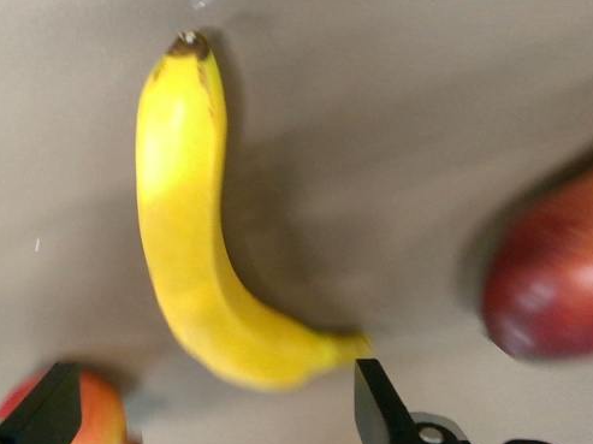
Q: The gripper is over the banana @ column 254, row 347 and must go to the red-and-yellow mango-like fruit @ column 556, row 289. Which way across the image should it move, right or left?
A: right
Q: After mirroring the image horizontally, which of the two has the larger x coordinate, the red-and-yellow mango-like fruit @ column 556, row 289 or the banana @ column 254, row 347?
A: the banana
